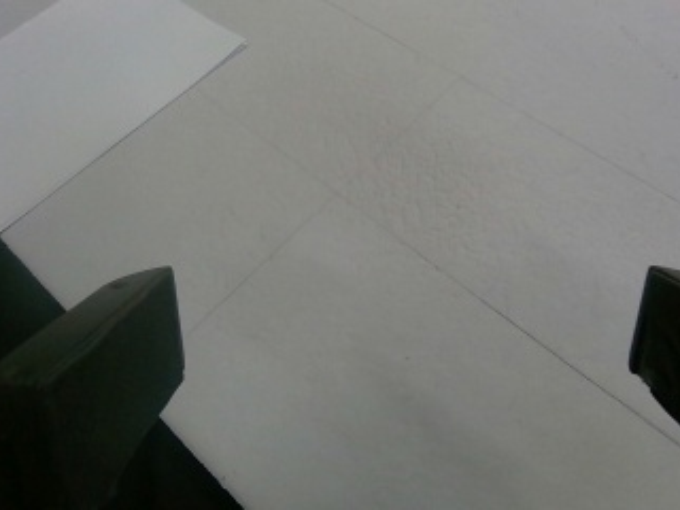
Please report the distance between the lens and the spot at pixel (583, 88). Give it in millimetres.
222 millimetres

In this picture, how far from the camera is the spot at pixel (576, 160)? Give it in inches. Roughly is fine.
8 inches

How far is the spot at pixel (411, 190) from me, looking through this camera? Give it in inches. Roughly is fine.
8 inches

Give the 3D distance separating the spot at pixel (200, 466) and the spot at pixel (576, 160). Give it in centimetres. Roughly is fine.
20 centimetres

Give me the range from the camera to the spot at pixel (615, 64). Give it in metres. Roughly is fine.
0.23 metres

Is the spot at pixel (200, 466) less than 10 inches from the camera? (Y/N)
Y

